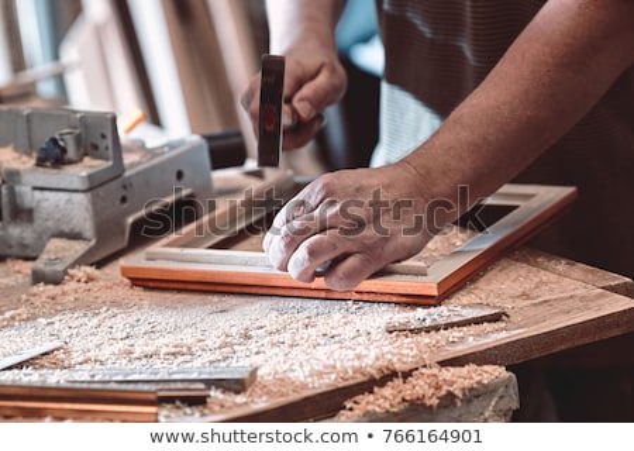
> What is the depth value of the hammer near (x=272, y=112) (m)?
roughly 1.585 m
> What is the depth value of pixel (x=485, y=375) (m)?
roughly 1.358 m
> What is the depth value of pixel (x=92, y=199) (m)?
roughly 1.665 m
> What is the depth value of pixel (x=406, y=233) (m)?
roughly 1.520 m
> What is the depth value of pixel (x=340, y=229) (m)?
roughly 1.493 m
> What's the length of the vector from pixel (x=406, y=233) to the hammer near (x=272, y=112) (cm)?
roughly 18.9 cm
